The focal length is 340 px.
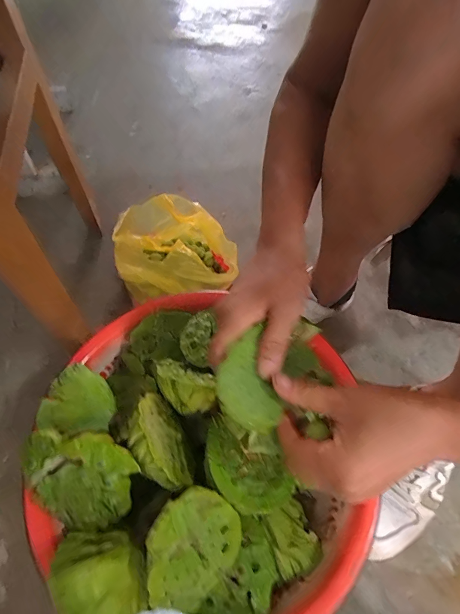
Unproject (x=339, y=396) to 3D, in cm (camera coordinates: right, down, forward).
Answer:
(7.9, 6.4, 24.7)

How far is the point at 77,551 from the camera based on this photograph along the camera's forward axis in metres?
0.289

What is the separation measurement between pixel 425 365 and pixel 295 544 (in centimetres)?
35.3

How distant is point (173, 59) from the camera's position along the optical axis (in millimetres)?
948

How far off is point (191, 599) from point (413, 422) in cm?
22.6

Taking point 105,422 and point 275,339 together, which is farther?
point 105,422

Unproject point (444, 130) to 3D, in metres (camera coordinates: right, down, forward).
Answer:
(0.142, -0.117, 0.225)

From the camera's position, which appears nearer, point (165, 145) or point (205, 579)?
point (205, 579)

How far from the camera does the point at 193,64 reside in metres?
0.950

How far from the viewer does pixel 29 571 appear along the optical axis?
0.382 metres

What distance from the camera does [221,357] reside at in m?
0.268

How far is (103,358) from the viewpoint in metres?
0.420

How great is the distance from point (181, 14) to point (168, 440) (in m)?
1.322

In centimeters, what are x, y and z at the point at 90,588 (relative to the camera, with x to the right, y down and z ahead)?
(-10.2, 20.6, 25.4)

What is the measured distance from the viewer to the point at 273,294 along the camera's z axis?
27.6cm

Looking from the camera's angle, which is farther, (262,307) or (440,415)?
(262,307)

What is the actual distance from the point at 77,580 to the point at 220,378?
0.180 m

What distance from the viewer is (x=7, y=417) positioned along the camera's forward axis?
1.525 ft

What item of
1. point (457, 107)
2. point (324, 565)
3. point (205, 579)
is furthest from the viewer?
point (324, 565)

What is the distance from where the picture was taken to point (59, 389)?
338 millimetres

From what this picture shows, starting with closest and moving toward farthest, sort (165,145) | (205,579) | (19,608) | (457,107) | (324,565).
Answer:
(457,107)
(205,579)
(324,565)
(19,608)
(165,145)

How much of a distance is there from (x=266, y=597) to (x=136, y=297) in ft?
1.287
